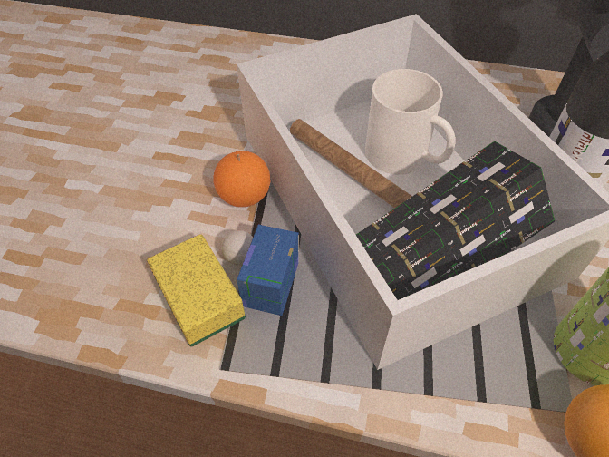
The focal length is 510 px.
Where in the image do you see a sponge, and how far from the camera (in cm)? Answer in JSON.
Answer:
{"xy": [197, 289], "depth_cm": 53.8}

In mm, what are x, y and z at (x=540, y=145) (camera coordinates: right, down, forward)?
(254, -89, 557)

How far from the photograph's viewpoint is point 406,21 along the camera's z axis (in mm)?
691

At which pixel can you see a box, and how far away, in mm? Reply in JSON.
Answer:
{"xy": [459, 220], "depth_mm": 486}

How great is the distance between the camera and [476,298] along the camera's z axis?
0.49 meters

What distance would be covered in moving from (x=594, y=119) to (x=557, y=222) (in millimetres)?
121

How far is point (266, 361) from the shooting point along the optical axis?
1.748 ft

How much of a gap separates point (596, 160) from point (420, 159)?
0.21m

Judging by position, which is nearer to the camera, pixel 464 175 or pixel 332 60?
pixel 464 175

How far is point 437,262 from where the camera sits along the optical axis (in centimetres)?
50.1

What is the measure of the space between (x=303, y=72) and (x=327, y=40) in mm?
51

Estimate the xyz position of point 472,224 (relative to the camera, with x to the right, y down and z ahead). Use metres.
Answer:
(0.160, -0.004, 0.491)

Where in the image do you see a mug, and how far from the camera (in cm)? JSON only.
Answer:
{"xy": [405, 131], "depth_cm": 62.2}

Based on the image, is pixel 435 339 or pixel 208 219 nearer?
pixel 435 339

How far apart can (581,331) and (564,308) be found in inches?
3.60

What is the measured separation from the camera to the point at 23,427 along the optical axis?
4.298 ft

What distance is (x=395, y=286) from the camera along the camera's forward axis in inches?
19.66

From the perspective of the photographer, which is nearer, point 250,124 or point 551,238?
point 551,238

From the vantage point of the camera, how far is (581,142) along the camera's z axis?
529mm

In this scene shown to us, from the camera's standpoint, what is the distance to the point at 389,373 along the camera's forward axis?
1.722 feet
